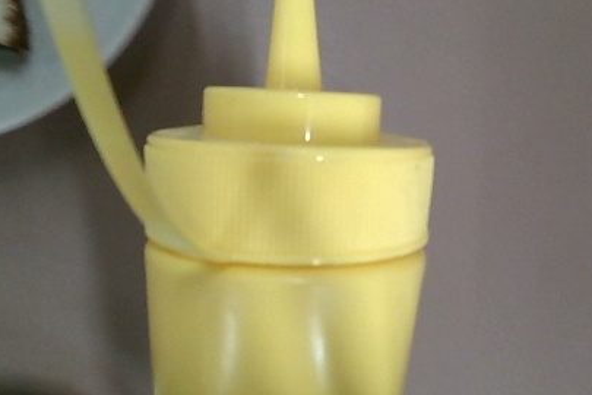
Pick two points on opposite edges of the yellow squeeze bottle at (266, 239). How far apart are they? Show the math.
True size: about 4.7 cm
Edges: (149, 239), (426, 239)
Size in the image = 426 - 149 = 277 px
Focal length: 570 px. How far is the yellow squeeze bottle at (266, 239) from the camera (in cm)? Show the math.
Distance = focal length * true size / size in the image = 570 * 4.7 / 277 = 9.7 cm
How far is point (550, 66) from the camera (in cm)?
28.8
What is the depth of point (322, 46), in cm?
25.5
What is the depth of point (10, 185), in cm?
23.5
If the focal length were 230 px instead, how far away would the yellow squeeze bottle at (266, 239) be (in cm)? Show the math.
Distance = focal length * true size / size in the image = 230 * 4.7 / 277 = 3.9 cm
